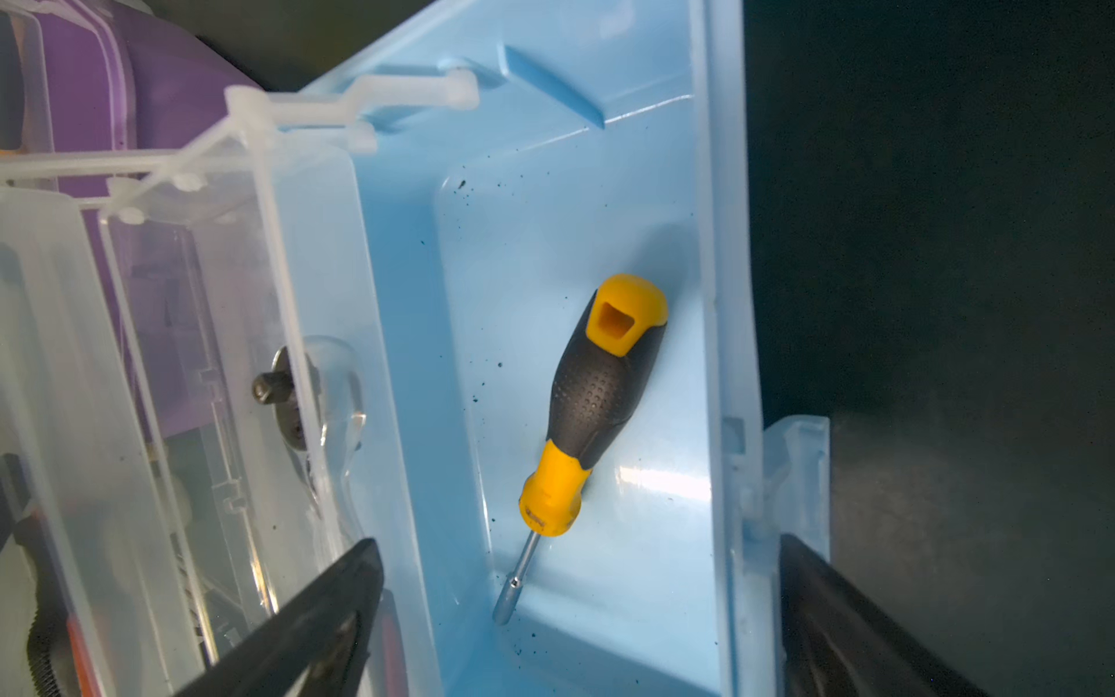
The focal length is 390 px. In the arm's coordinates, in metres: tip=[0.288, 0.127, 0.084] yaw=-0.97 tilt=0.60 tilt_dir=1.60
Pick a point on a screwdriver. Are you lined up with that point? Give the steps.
Screwdriver: pixel (613, 344)
Where the gripper would land if lowered vertically: (656, 449)
Offset right in the picture ≈ -0.011 m
Offset up in the picture ≈ 0.042 m
Picture right, in the arm's axes = (cos(yaw), sin(yaw)) = (cos(-0.97), sin(-0.97)) = (0.565, -0.825)
Picture up, in the arm's axes = (-sin(yaw), cos(yaw)) = (0.825, 0.565)
Move = offset right × picture right + offset up × picture up = -0.011 × (0.565, -0.825) + 0.042 × (0.825, 0.565) = (0.028, 0.033) m
Target = tip + move = (0.288, 0.127) + (0.028, 0.033) = (0.316, 0.160) m
Distance to move = √(0.028² + 0.033²) = 0.043 m
Lined up (within 0.02 m)? 0.043 ≥ 0.02, so no
